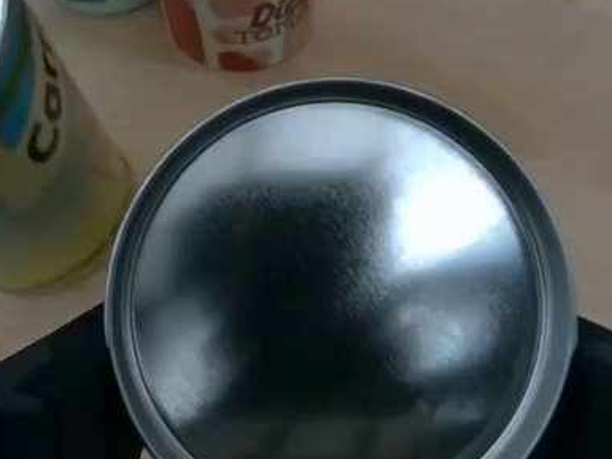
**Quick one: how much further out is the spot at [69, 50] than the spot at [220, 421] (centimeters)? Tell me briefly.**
Looks like 12.3 cm.

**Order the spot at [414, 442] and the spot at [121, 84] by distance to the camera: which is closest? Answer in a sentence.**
The spot at [414, 442] is closest.

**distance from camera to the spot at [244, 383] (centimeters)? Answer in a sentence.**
It's roughly 8.2 cm from the lens.

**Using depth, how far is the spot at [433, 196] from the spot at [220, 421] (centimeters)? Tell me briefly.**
~5.0 cm

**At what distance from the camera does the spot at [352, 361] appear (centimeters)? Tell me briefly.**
About 8.2 cm.

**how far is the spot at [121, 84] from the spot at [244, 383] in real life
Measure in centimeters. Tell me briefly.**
Looks like 15.6 cm.

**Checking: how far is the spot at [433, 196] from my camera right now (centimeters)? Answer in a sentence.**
That's 8.8 cm.

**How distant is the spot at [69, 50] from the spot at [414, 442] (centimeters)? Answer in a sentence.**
I'd say 19.7 cm.

